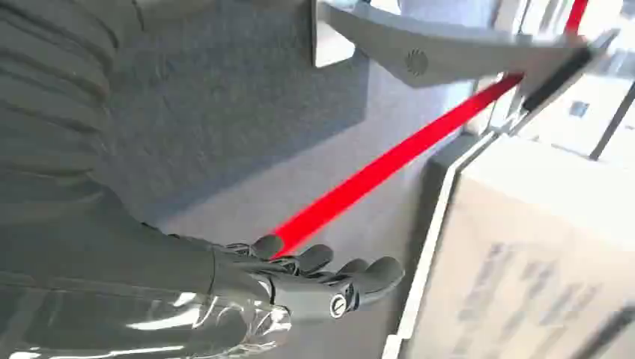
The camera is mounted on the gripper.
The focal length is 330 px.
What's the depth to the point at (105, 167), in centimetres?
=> 111.5 centimetres
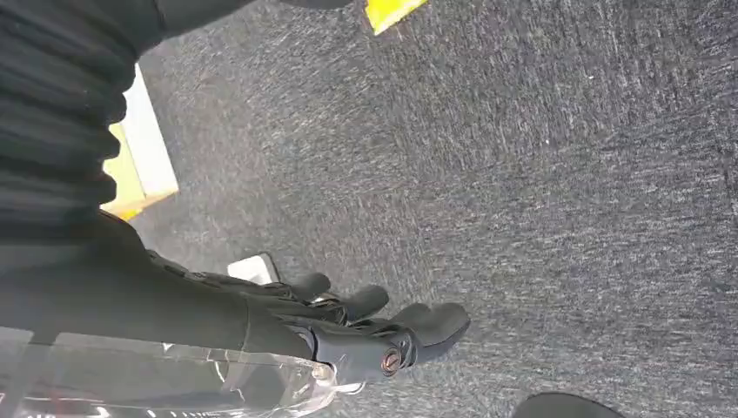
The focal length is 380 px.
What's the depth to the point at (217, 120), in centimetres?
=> 126.3 centimetres
